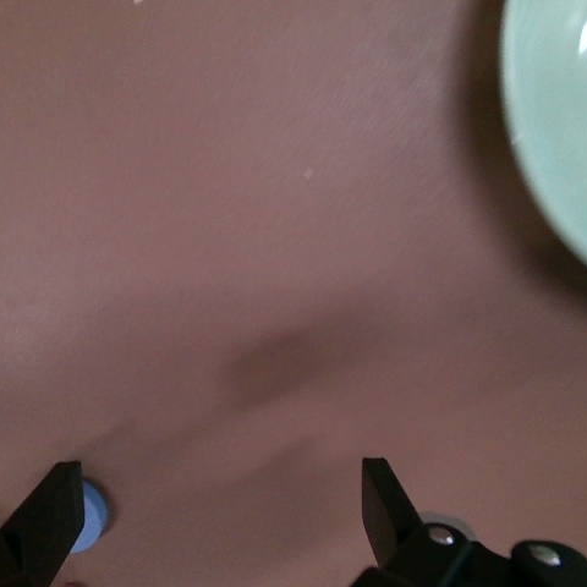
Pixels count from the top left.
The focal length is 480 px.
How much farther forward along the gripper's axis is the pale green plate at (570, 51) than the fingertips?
2.8 centimeters
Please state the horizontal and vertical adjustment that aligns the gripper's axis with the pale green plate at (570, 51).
13.0 centimeters to the right / 14.9 centimeters up
